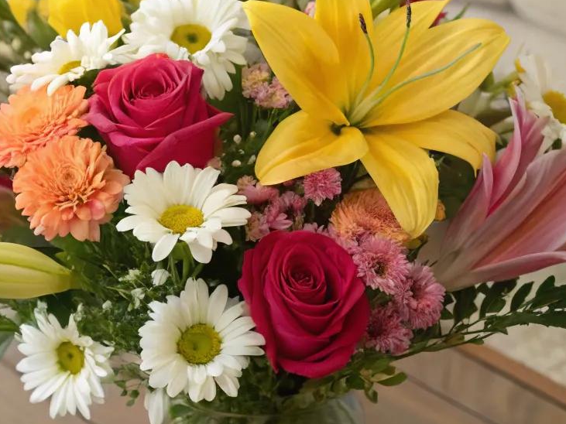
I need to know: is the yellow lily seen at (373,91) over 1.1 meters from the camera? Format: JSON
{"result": true}
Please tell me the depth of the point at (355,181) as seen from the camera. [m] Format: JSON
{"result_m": 1.48}
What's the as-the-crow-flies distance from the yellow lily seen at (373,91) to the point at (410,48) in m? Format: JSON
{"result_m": 0.04}
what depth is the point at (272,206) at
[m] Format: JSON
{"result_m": 1.44}
